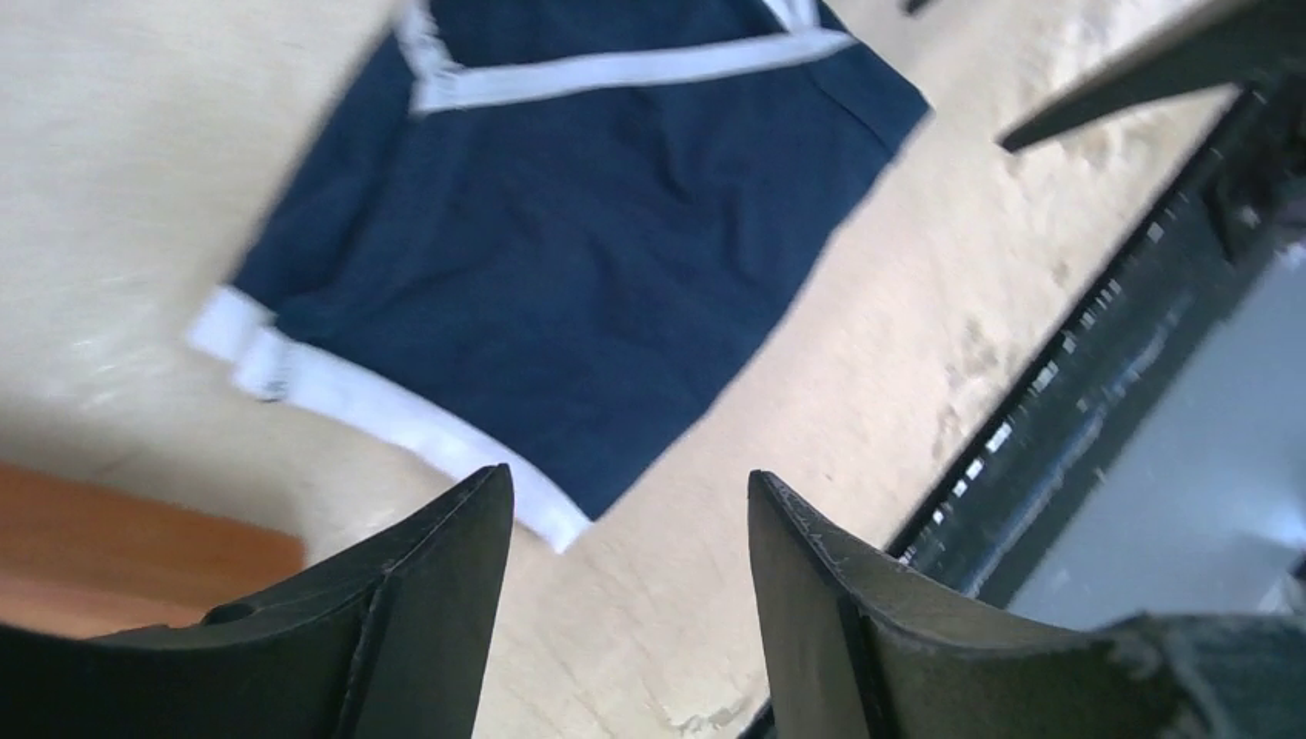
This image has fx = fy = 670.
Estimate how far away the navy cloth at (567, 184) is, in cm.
21.3
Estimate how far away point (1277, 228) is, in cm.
44.1
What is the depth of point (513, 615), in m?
0.254
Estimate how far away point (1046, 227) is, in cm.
34.6
